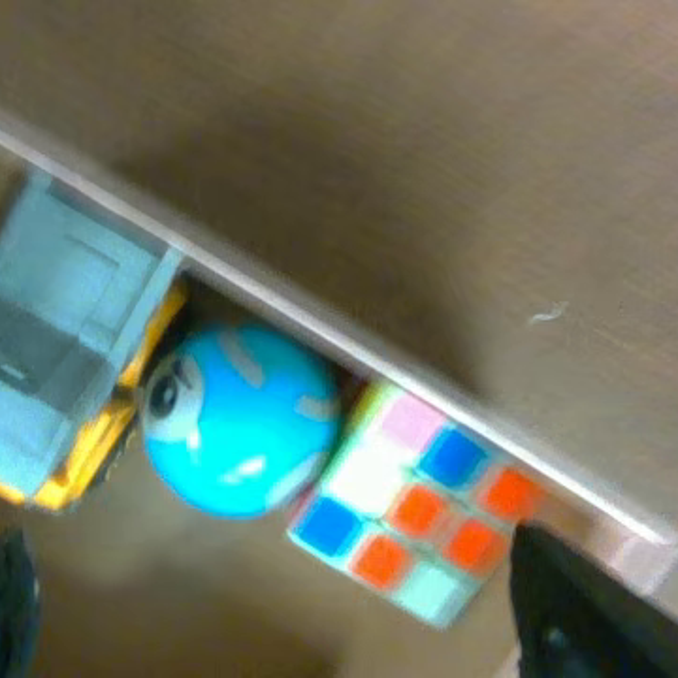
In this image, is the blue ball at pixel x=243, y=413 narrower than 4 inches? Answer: yes
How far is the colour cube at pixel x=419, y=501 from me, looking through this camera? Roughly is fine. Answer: 7 inches
